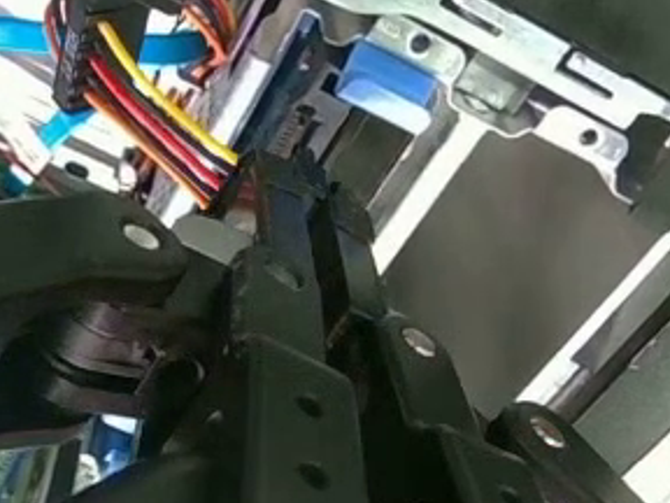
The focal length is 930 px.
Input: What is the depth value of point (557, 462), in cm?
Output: 12.1
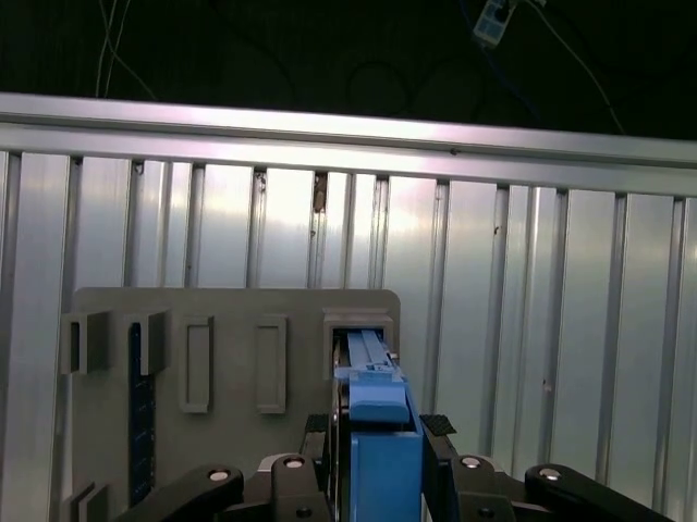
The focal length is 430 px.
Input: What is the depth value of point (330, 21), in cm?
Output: 109.6
